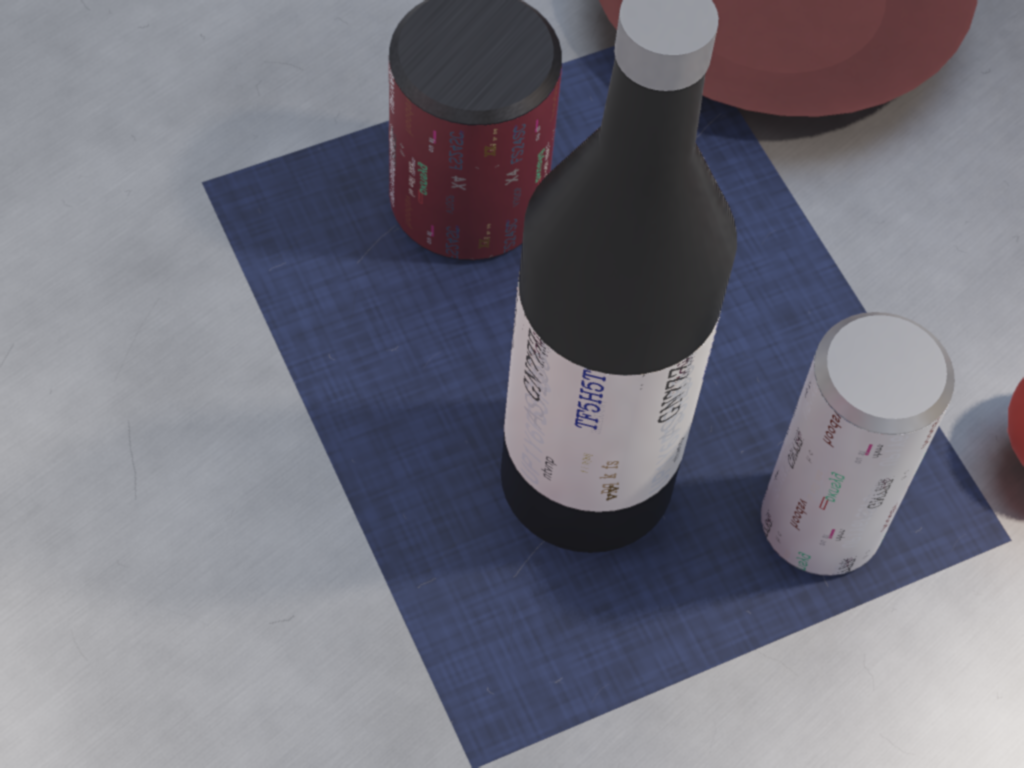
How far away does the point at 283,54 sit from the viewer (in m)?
0.961

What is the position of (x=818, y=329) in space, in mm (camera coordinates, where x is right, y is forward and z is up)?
(141, 895, 25)

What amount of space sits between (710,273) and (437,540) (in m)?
0.215

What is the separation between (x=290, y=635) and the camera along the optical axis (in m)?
0.808

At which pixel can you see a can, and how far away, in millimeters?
[855, 441], 730 millimeters

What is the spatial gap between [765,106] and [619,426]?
25.7 centimetres

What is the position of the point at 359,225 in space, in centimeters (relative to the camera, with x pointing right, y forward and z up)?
(-7.1, 91.2, 7.4)

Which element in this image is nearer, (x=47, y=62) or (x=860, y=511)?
(x=860, y=511)

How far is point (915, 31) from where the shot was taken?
0.972 meters

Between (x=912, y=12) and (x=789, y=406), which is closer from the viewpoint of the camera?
(x=789, y=406)

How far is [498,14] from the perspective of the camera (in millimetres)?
837

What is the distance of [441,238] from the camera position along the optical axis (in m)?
0.888

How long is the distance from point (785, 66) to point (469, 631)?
0.340 m

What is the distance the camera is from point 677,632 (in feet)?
2.679

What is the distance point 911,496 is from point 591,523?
14.9 centimetres

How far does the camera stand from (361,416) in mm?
861

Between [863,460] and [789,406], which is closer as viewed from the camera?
[863,460]

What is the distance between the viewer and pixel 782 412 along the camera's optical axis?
872 millimetres
